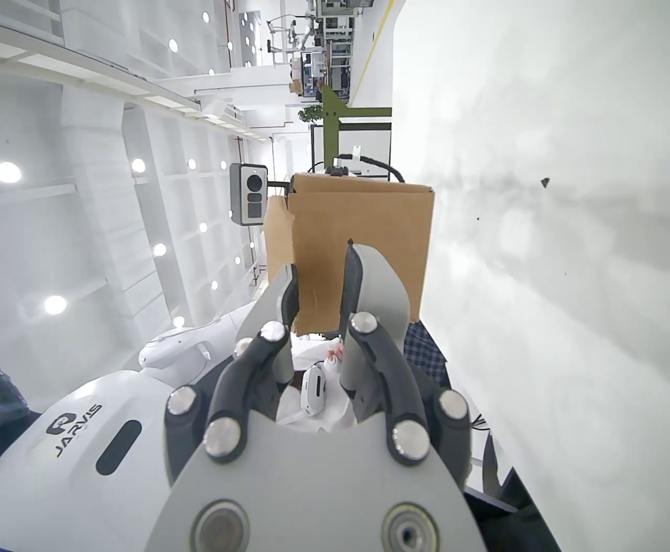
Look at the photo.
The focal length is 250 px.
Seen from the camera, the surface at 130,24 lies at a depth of 3210 mm.
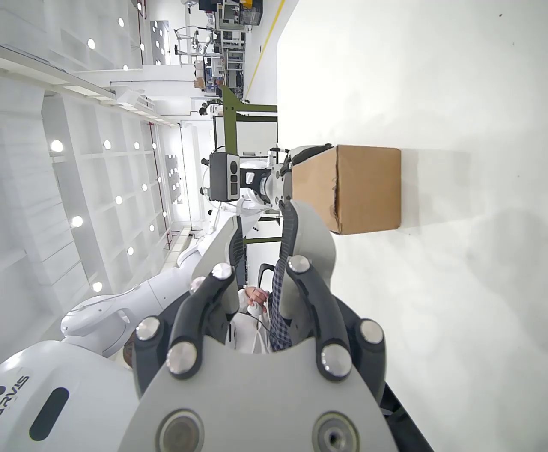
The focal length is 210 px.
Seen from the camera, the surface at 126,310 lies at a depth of 460 mm.
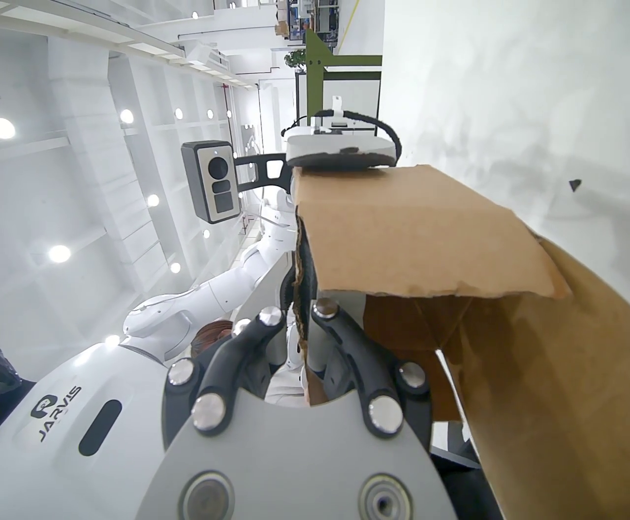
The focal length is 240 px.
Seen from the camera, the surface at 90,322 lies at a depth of 3518 mm.
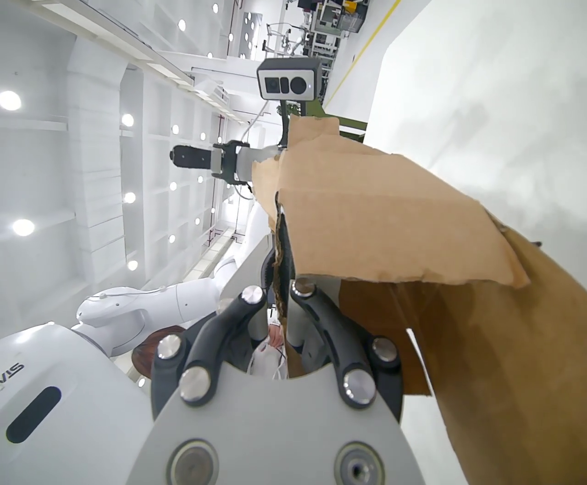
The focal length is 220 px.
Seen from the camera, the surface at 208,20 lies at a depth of 4610 mm.
